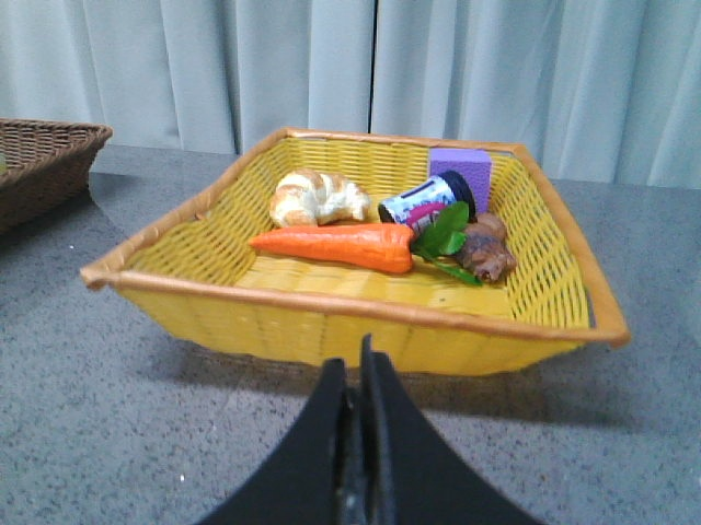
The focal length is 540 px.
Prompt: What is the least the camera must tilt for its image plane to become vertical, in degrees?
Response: 26

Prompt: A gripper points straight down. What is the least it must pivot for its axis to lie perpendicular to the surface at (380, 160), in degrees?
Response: 84

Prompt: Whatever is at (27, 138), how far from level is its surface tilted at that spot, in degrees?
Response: 78

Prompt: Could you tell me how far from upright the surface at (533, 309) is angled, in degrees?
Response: 26

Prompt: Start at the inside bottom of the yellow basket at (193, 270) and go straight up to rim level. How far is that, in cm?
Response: 6.8

